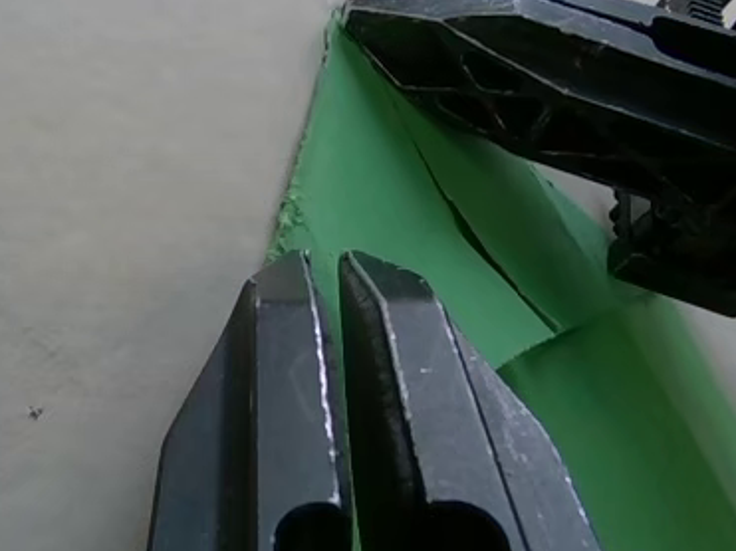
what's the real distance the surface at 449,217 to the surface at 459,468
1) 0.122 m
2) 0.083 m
2

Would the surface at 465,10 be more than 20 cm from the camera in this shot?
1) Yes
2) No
2

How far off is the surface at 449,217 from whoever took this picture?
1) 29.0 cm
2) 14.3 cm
2

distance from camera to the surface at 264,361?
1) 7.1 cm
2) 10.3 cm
1

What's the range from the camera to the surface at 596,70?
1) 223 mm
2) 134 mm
2

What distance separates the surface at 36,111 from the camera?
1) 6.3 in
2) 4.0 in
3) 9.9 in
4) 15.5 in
2

